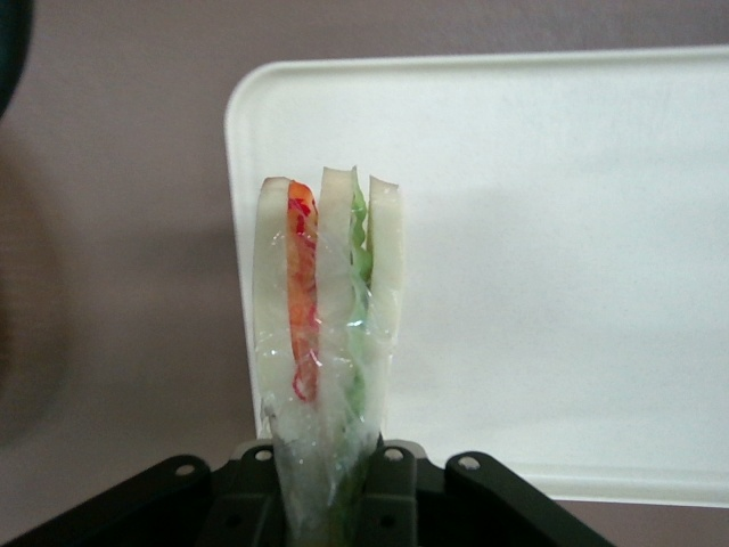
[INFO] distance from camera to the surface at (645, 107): 9 in
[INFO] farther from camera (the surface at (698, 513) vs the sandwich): the surface at (698, 513)
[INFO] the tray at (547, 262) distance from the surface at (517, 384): 3 in
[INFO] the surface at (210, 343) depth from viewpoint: 12 in
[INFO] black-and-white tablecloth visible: no
